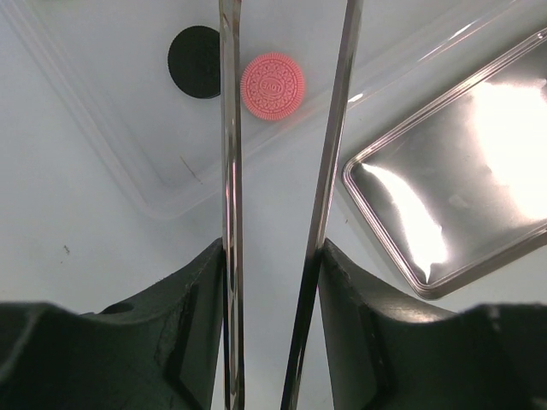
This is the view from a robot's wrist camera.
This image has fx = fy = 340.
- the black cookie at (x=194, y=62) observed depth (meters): 0.22
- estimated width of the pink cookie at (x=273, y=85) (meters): 0.04
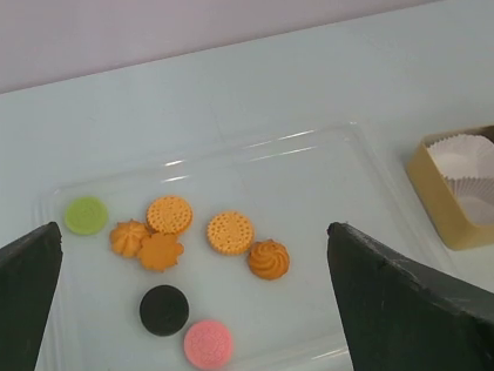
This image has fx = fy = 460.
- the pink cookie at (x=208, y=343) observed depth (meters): 0.41
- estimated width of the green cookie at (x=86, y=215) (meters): 0.05
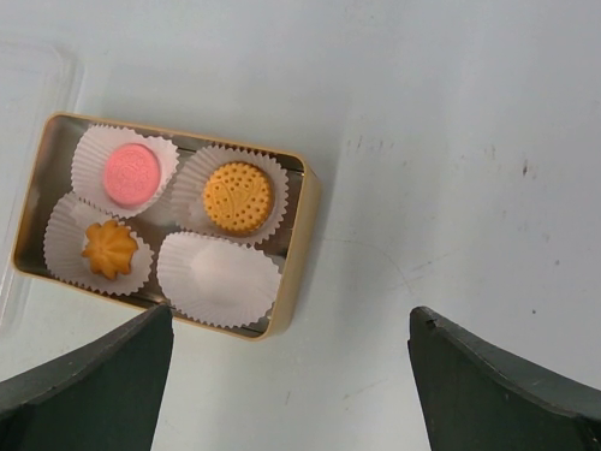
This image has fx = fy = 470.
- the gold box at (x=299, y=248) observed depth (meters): 0.30
